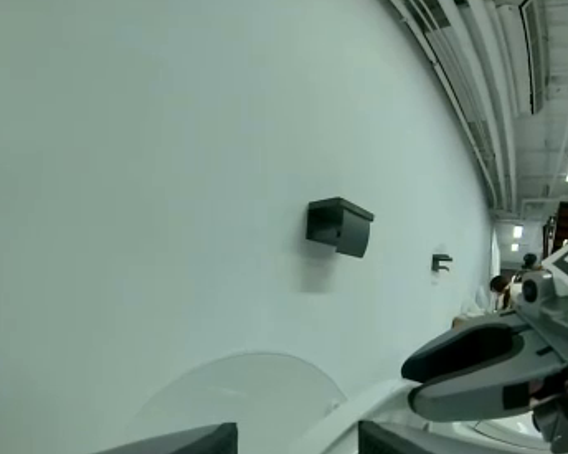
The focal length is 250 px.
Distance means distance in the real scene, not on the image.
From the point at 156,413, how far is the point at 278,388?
0.125 metres

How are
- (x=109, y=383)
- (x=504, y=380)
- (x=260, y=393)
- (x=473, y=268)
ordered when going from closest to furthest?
(x=504, y=380) → (x=260, y=393) → (x=109, y=383) → (x=473, y=268)

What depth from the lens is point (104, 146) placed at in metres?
0.383

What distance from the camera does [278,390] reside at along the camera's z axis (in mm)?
218

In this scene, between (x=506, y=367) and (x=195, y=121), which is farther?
(x=195, y=121)

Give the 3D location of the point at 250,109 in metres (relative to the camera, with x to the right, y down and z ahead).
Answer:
(-0.077, -0.272, 0.585)

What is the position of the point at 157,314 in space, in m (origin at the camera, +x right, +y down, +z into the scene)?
(-0.228, 0.144, 0.401)

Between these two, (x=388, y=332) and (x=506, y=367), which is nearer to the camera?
(x=506, y=367)

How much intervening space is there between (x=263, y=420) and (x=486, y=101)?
258.4 centimetres

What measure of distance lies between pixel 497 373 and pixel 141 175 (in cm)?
52.1

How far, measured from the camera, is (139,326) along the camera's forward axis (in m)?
0.377

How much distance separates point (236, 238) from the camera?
529 millimetres

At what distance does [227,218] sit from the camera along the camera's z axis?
0.519 metres

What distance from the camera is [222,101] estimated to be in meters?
0.539

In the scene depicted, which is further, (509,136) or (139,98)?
(509,136)

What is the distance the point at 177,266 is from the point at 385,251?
78.8cm

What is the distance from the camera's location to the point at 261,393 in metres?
0.206

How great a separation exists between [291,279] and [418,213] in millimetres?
928

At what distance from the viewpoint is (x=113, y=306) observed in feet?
1.168

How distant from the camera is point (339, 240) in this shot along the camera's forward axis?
1.986 feet

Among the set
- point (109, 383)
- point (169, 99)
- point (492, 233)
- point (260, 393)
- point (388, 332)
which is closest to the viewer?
point (260, 393)

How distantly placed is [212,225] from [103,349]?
0.299 metres

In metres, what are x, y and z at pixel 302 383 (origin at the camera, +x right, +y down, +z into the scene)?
(0.020, 0.173, 0.239)
